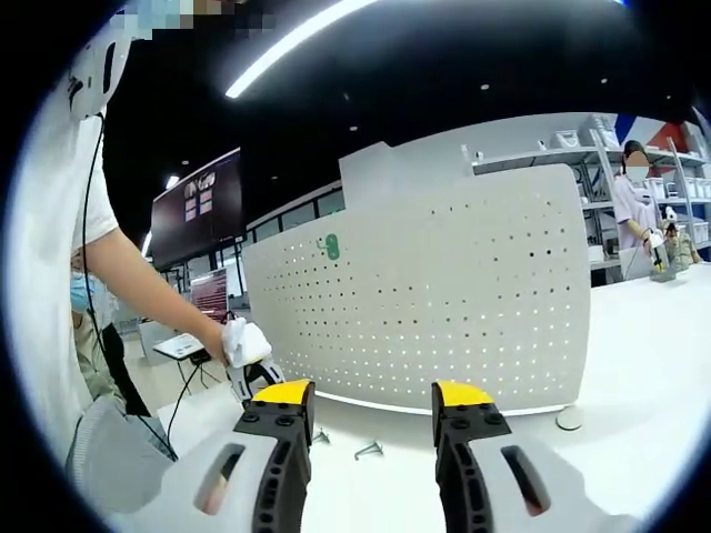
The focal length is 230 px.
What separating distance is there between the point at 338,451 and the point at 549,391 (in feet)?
1.125

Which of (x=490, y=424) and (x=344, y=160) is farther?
(x=344, y=160)

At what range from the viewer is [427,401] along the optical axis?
355 millimetres

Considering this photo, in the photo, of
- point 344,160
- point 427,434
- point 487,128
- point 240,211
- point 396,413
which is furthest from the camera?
point 344,160

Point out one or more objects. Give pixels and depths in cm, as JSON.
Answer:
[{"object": "pegboard", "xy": [434, 311], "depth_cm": 33.3}]

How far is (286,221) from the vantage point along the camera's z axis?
14.816 ft

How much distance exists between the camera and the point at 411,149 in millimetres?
2759

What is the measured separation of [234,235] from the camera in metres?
0.673

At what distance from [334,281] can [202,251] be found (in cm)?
62.5

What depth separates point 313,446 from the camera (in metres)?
0.301

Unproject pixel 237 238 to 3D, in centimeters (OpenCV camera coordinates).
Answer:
(-42.8, -11.5, 67.3)

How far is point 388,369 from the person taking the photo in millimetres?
385

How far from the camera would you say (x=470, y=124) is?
7.743ft

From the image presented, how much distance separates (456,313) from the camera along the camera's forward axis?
1.044 ft

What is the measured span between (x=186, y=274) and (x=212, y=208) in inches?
135.62

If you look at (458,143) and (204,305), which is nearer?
(204,305)

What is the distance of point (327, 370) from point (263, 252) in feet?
0.991

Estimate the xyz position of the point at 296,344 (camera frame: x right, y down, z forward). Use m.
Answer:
(-0.164, 0.160, 0.495)
